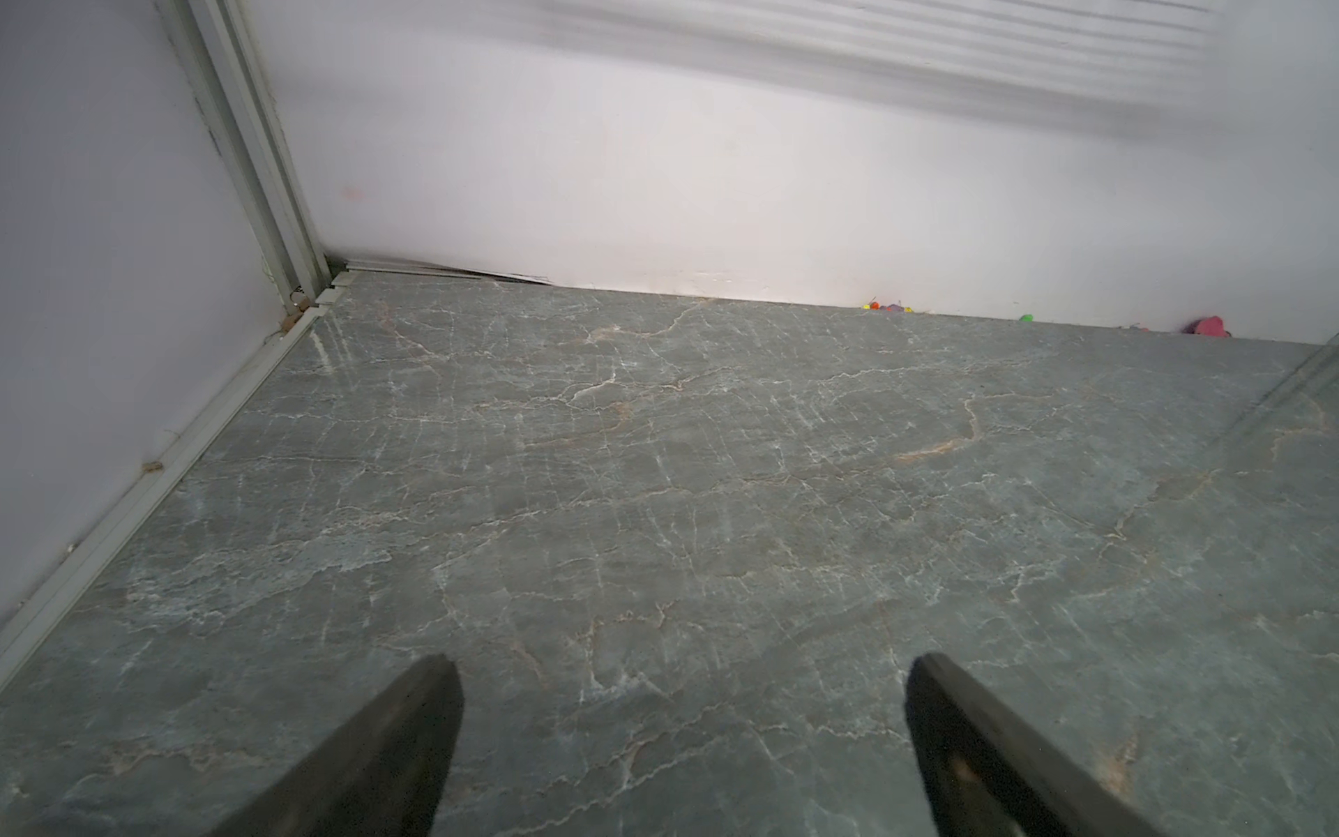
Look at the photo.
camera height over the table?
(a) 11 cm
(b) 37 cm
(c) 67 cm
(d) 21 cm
d
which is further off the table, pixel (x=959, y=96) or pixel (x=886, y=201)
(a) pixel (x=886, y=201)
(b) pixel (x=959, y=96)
b
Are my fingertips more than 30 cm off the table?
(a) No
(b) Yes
a
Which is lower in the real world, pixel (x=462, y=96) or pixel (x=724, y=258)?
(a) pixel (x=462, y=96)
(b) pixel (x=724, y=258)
b
